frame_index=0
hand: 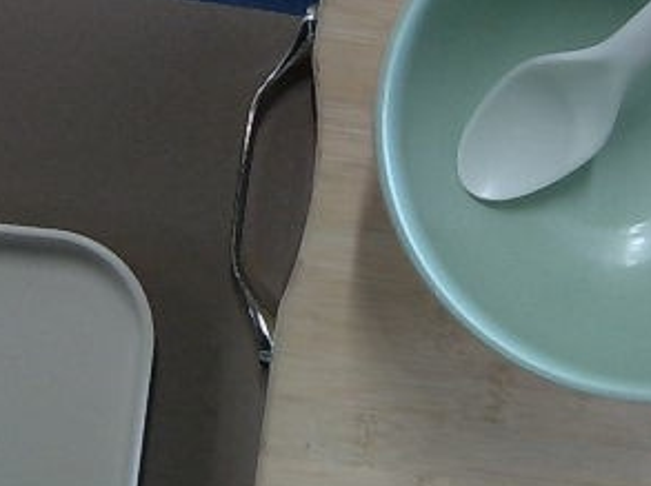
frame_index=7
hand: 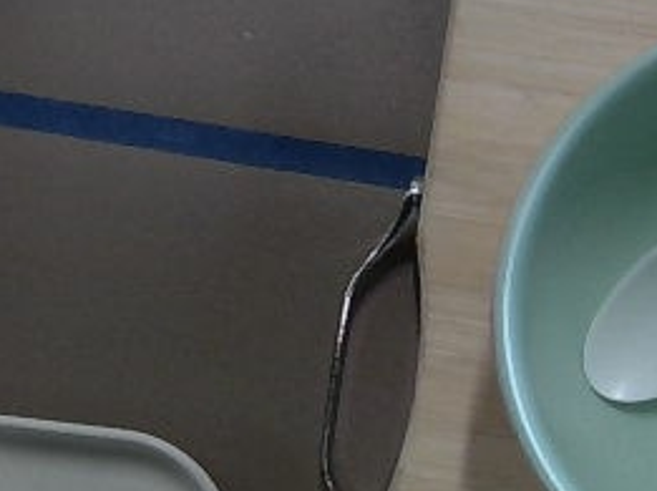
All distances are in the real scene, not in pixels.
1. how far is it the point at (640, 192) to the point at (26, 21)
approximately 184 millimetres
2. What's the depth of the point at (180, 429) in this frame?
approximately 337 millimetres
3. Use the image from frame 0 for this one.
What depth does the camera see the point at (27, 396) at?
approximately 344 millimetres
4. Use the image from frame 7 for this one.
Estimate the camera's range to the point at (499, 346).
approximately 250 millimetres
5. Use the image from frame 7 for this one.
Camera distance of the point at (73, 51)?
approximately 350 millimetres
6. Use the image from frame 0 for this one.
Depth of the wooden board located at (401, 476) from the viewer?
approximately 330 millimetres
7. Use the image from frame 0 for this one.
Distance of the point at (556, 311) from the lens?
approximately 283 millimetres
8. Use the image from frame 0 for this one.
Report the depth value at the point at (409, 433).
approximately 329 millimetres
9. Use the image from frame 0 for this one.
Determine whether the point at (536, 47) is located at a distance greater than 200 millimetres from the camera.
yes
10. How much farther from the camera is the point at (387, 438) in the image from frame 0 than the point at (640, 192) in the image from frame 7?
45 millimetres
